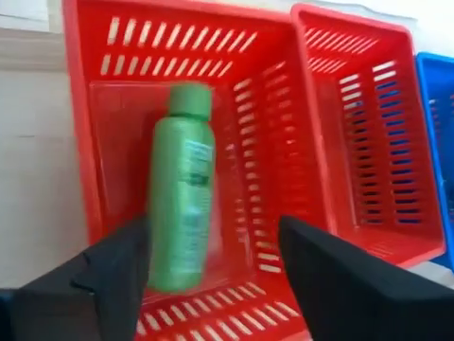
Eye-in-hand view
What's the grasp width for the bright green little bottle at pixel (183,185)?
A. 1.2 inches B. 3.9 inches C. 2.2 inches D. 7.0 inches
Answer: A. 1.2 inches
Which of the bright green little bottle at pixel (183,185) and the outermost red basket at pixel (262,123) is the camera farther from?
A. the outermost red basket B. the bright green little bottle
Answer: A. the outermost red basket
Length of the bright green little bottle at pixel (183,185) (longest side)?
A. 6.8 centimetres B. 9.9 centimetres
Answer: B. 9.9 centimetres
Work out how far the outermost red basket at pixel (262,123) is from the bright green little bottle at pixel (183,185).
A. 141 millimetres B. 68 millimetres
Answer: B. 68 millimetres
